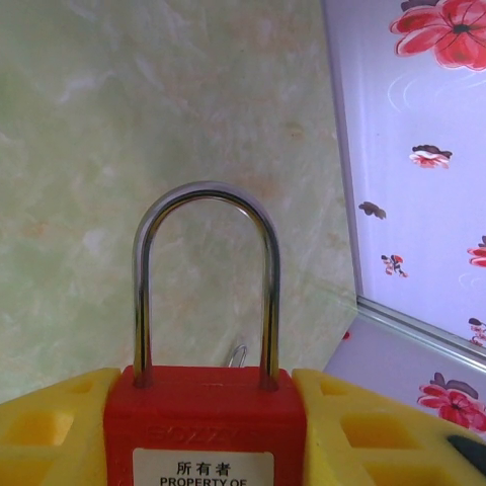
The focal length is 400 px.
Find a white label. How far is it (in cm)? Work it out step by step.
Pixel: (157, 468)
Edges: (134, 467), (273, 467)
Span in the image = 273 - 134 = 139 px
Real span ≈ 2.6 cm
Depth = focal length × real span / span in the image = 400 × 2.6 / 139 = 7.5 cm
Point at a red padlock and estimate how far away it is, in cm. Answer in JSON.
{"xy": [184, 425], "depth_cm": 7.3}
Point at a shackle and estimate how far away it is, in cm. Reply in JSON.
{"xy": [207, 189], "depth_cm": 7.8}
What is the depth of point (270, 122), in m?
0.375
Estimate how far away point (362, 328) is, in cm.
84.3
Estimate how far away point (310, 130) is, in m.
0.434
